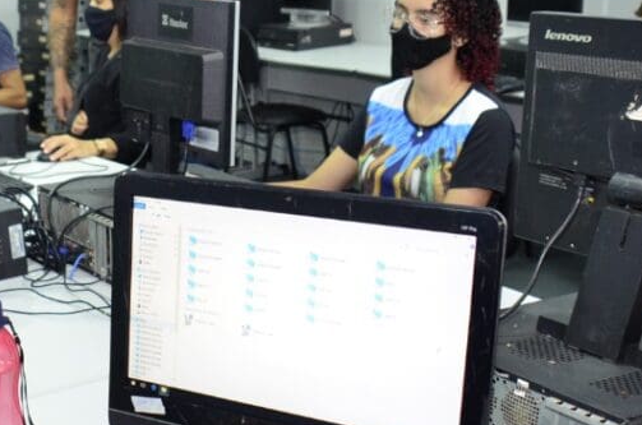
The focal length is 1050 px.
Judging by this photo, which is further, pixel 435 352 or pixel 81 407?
pixel 81 407

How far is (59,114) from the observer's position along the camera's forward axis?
4.59 metres

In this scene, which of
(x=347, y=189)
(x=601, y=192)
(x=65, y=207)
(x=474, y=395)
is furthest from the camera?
(x=347, y=189)

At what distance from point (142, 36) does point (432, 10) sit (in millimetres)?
701

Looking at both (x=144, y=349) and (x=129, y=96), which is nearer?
(x=144, y=349)

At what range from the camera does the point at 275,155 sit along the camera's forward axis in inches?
245

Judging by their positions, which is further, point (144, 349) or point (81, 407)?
point (81, 407)

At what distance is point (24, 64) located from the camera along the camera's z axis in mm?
6314

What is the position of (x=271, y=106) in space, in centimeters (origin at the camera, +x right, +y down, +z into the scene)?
(-26, -53, 535)

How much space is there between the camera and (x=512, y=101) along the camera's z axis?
4173 millimetres

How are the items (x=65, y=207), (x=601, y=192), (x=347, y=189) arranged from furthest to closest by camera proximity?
1. (x=347, y=189)
2. (x=65, y=207)
3. (x=601, y=192)

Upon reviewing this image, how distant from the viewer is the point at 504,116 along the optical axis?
2.53 m

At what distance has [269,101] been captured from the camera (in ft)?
19.0

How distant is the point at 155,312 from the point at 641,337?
0.69 metres

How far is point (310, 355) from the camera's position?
1.30m

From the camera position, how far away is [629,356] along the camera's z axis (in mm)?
1528

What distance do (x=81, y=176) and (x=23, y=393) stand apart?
1134 millimetres

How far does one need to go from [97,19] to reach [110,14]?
0.05 m

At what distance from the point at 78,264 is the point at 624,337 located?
127cm

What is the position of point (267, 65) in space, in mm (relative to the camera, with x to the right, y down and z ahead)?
(-285, -751, 5491)

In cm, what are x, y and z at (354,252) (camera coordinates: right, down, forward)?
(4, 5, 126)

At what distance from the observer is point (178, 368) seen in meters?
1.37

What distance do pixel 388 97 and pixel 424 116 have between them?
0.51 feet
